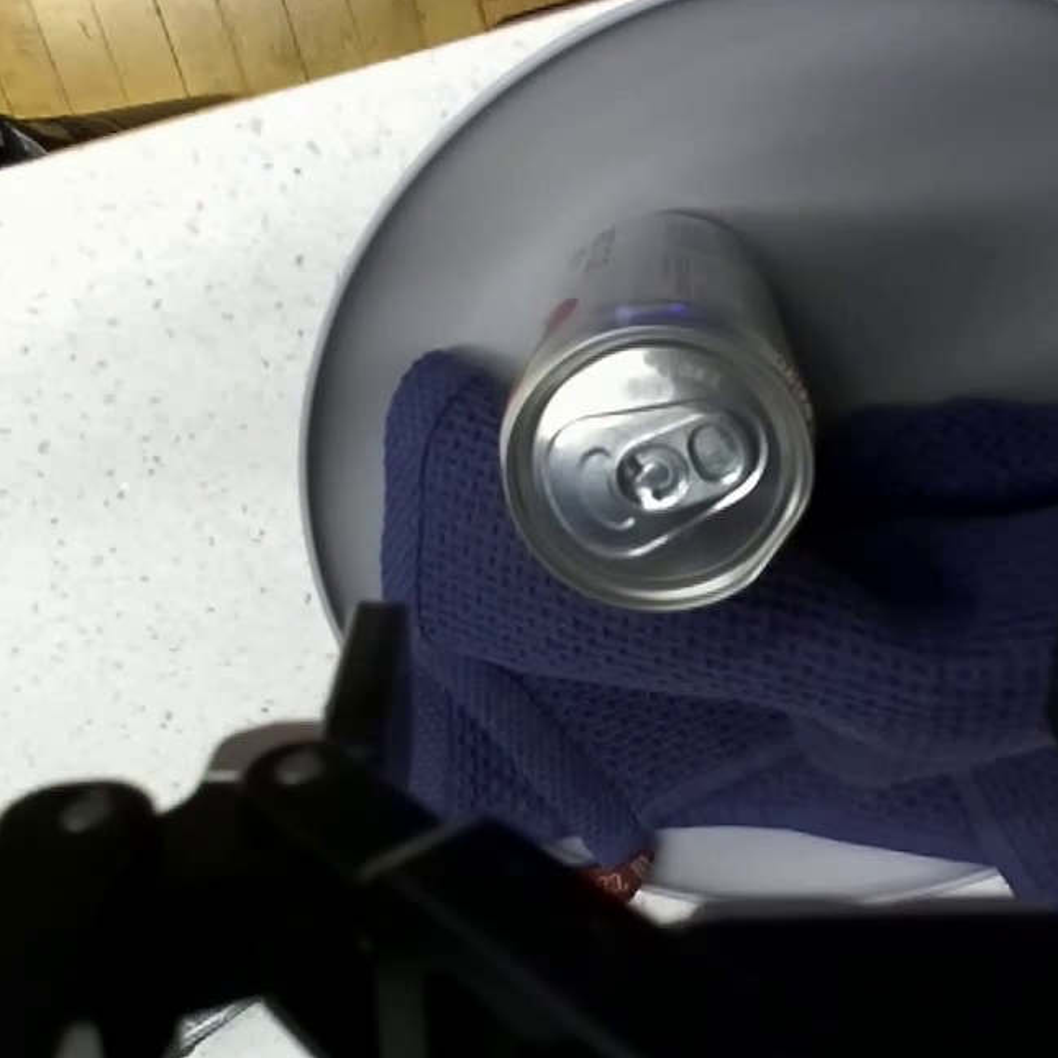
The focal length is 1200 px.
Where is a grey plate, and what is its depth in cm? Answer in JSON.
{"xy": [1017, 215], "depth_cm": 28.6}
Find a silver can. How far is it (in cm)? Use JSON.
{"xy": [661, 404], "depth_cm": 20.7}
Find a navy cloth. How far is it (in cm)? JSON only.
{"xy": [820, 707], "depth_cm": 24.8}
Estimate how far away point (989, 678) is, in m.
0.23
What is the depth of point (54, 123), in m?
0.74
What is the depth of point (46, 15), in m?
1.12
